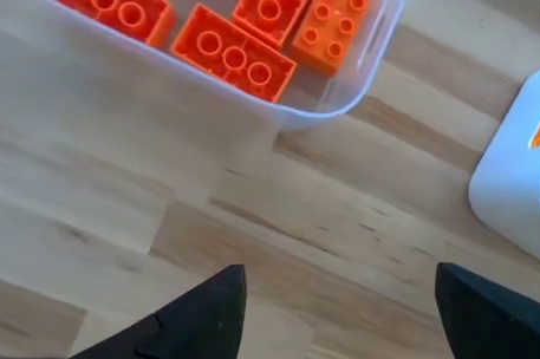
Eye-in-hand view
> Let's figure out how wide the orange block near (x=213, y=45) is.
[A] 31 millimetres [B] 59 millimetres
[A] 31 millimetres
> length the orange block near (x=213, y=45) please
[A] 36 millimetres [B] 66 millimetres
[B] 66 millimetres
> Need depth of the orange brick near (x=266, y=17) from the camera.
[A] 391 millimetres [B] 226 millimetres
[B] 226 millimetres
